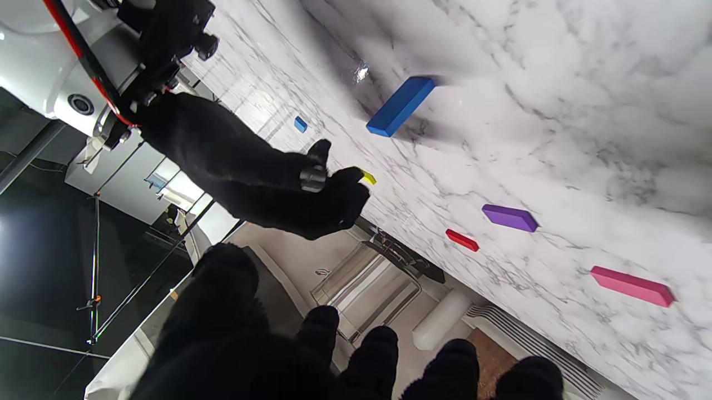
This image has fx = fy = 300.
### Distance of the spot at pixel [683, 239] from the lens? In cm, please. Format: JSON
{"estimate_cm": 14.8}

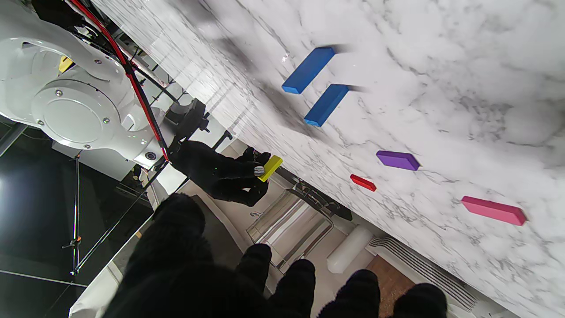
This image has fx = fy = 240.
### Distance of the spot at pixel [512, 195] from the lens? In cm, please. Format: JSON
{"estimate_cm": 18.4}

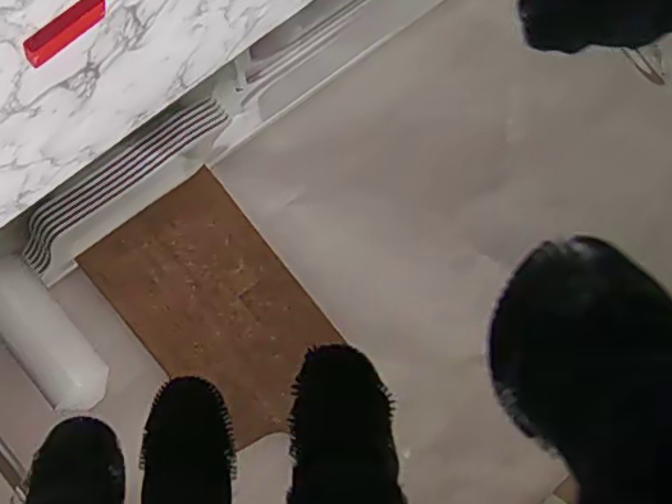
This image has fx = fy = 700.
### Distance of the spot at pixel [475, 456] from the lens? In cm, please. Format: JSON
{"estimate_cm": 75.5}

